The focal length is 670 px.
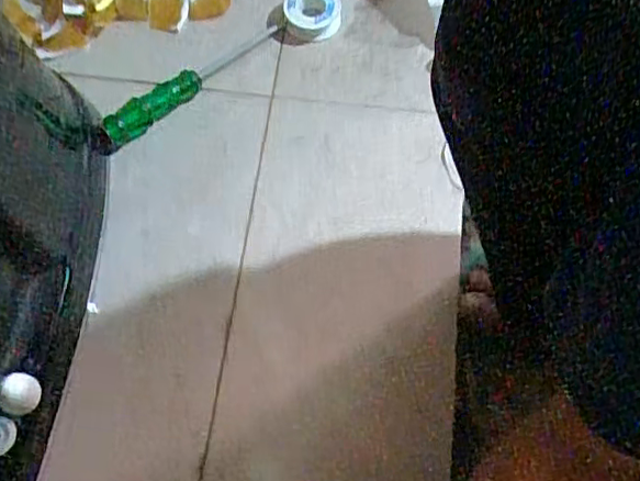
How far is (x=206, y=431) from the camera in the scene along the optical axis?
1.569 feet

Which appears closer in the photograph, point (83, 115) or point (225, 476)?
point (225, 476)

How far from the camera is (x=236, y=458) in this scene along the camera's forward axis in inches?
18.32

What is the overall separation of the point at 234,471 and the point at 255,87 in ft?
1.066

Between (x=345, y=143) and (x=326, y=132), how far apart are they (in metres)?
0.018

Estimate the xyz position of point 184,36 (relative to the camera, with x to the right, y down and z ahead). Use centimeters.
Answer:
(-12.8, -19.2, 63.4)

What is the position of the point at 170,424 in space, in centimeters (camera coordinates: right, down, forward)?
(-10.8, 13.3, 47.8)

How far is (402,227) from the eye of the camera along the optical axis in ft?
1.747

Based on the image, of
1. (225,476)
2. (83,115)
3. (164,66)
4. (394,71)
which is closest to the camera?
(225,476)

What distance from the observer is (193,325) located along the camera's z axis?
0.503 metres

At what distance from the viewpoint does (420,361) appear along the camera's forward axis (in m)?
0.472

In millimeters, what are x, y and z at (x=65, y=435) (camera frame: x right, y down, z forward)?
(-176, 135, 457)

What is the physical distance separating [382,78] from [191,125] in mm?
171

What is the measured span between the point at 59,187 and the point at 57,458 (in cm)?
20.2

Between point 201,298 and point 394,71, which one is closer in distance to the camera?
point 201,298

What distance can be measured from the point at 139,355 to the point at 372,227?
20.4 cm

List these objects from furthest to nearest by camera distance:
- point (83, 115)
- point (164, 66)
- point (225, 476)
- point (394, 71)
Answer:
point (164, 66)
point (394, 71)
point (83, 115)
point (225, 476)

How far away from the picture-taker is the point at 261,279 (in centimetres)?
51.5

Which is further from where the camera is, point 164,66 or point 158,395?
point 164,66

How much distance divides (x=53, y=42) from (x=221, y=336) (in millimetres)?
322

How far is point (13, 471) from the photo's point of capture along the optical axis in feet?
1.413

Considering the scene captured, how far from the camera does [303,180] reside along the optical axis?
0.539 meters

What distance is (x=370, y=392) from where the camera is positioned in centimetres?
47.3
